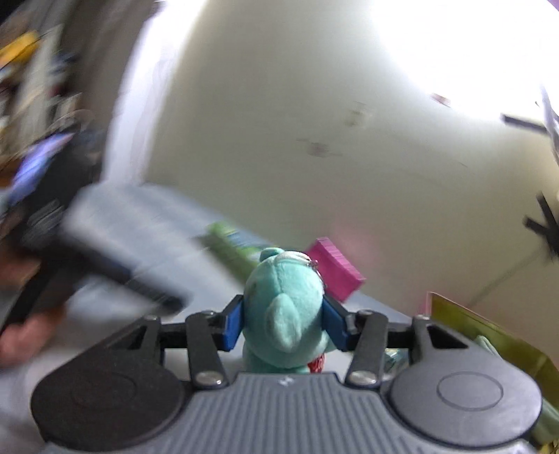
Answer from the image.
For pixel (x=350, y=241) and pixel (x=155, y=292), which is farther from the camera?
pixel (x=350, y=241)
Compute the norm of the vector from pixel (x=416, y=329) to pixel (x=350, y=241). Report lengths in inches.
about 15.5 inches
What's the distance to pixel (x=331, y=183) from the camera position, in inches?
about 18.4 inches
Camera distance of pixel (x=207, y=26), in inches?
about 21.5 inches
